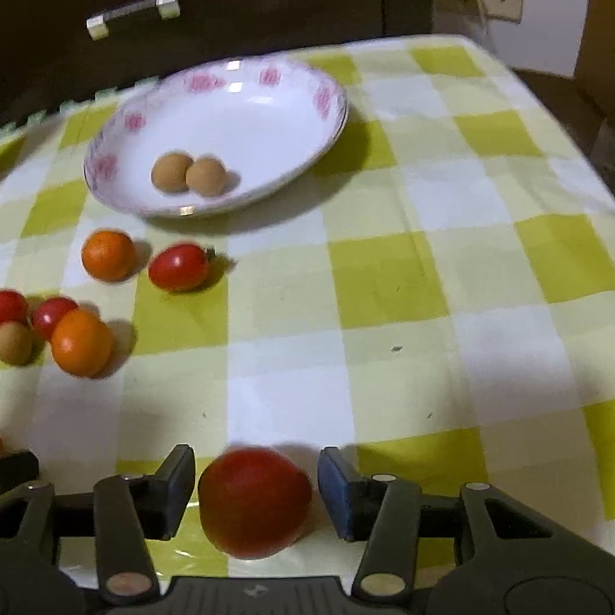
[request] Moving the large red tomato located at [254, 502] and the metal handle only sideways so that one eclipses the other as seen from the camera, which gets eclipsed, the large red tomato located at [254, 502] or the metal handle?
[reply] the metal handle
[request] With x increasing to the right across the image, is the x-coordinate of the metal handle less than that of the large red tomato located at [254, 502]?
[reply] yes
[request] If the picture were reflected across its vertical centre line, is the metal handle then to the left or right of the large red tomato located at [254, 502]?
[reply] right
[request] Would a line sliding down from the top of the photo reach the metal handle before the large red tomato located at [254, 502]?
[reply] yes
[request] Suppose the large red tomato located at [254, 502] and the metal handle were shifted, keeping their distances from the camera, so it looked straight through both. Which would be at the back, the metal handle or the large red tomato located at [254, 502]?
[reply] the metal handle
